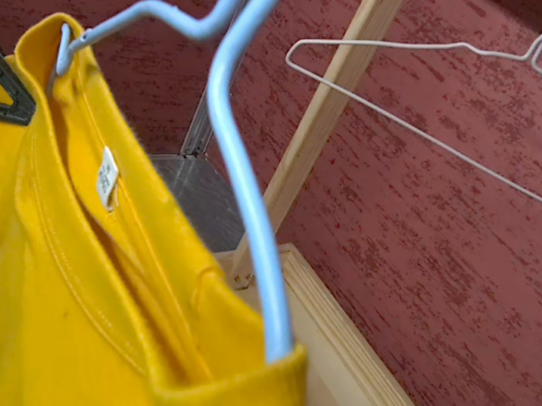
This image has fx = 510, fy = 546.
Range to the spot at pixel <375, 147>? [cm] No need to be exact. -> 77cm
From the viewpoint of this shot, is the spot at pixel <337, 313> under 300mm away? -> no
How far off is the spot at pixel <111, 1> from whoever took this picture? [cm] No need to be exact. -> 78cm
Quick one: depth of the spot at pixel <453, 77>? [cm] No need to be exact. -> 67cm
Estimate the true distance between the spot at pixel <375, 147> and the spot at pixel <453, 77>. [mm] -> 147mm
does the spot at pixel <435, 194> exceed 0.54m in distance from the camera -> yes
